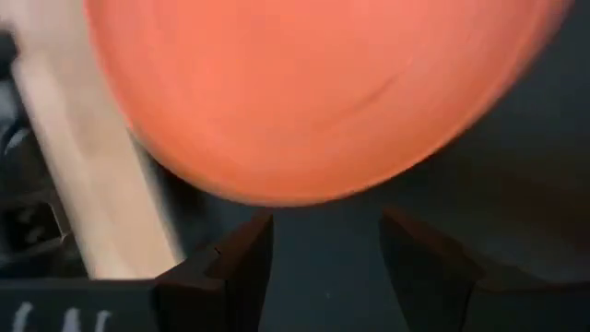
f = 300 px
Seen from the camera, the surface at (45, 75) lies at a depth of two hundred fifty-five millimetres.
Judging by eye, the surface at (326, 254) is one hundred eighty-nine millimetres from the camera.
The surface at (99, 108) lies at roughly two hundred thirty-eight millimetres from the camera.
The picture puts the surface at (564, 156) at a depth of one hundred forty-one millimetres.
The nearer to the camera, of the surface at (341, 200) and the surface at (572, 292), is the surface at (572, 292).
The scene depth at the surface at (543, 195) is one hundred forty-five millimetres.
